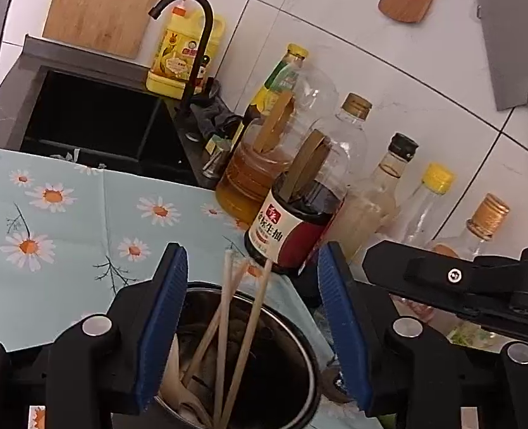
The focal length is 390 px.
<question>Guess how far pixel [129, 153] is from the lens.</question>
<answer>0.977 metres</answer>
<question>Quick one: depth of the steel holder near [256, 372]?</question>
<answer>0.230 metres</answer>
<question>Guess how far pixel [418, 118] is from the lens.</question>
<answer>0.461 metres</answer>
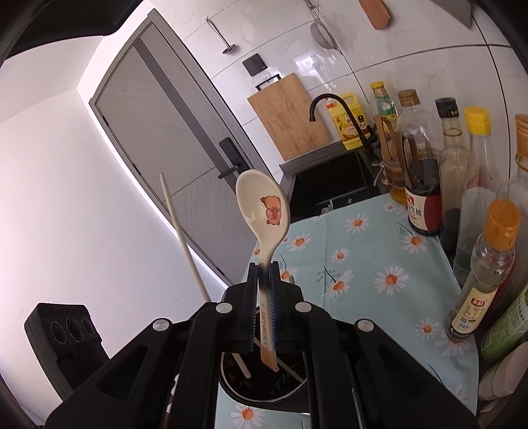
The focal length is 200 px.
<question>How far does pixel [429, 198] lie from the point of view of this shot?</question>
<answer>0.244 metres</answer>
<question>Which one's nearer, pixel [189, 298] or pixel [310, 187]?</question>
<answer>Pixel [310, 187]</answer>
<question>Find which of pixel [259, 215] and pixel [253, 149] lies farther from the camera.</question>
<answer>Pixel [253, 149]</answer>
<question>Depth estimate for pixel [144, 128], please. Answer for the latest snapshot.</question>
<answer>1.050 metres</answer>
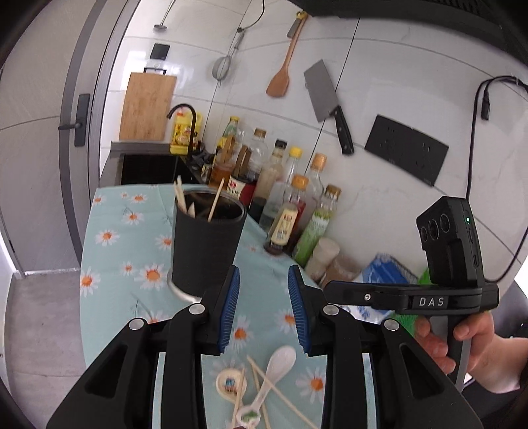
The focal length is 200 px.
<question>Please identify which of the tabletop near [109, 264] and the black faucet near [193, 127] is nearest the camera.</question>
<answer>The tabletop</answer>
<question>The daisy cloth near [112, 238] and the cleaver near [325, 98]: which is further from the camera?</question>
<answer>The cleaver</answer>
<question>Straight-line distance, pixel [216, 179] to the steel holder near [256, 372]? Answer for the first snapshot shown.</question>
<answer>0.487 metres</answer>
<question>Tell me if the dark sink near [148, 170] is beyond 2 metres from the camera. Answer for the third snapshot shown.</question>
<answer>No</answer>
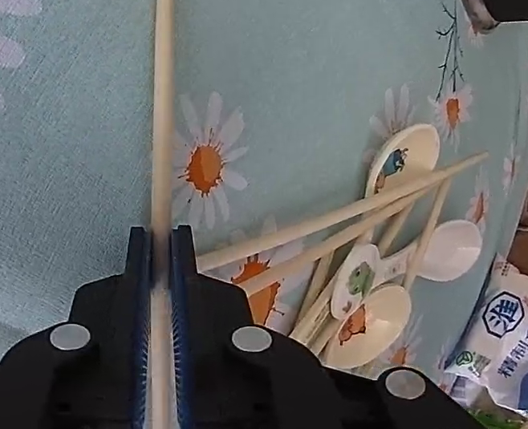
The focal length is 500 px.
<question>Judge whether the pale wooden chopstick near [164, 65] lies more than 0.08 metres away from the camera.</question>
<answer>Yes</answer>
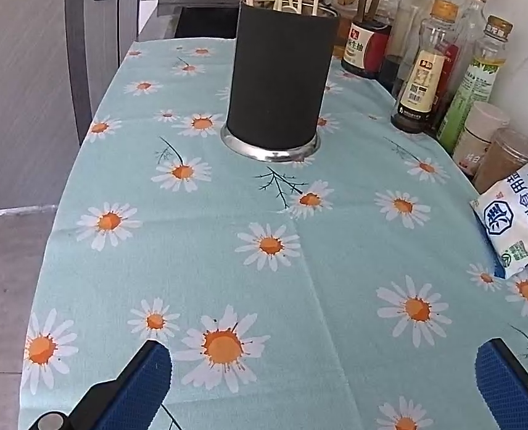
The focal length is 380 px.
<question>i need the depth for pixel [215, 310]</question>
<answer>0.269 metres</answer>
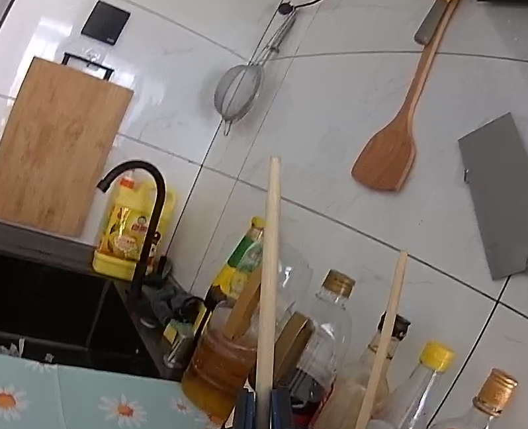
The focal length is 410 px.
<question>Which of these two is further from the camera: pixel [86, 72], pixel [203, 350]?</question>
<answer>Pixel [86, 72]</answer>
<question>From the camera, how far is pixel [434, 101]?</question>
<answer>0.517 metres</answer>
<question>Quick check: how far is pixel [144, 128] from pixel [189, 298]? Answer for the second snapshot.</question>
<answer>1.322 metres</answer>
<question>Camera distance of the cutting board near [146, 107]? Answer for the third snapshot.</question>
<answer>0.775 metres</answer>
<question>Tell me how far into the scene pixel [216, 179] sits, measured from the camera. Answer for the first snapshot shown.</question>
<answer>0.683 metres</answer>
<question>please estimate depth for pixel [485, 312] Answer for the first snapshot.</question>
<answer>0.122 metres</answer>
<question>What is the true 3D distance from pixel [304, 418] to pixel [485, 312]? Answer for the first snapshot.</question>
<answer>0.103 metres</answer>
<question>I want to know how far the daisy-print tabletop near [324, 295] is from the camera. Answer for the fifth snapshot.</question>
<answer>0.287 metres</answer>
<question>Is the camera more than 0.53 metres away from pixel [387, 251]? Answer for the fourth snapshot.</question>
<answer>No</answer>
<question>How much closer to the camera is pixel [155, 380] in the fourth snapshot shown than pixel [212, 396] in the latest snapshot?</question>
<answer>0.377 metres</answer>
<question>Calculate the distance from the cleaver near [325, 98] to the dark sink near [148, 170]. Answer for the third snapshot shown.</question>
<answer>0.892 metres</answer>
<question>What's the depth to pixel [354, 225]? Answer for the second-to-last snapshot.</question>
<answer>0.349 metres</answer>
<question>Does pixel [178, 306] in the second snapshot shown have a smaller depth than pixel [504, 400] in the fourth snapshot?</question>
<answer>No</answer>
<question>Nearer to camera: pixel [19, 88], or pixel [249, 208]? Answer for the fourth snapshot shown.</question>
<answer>Pixel [19, 88]</answer>
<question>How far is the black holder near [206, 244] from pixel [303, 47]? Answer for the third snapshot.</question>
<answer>0.647 metres</answer>
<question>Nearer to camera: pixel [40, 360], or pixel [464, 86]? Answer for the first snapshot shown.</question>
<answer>Pixel [40, 360]</answer>
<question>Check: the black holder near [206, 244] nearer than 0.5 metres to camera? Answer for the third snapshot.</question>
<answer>Yes</answer>
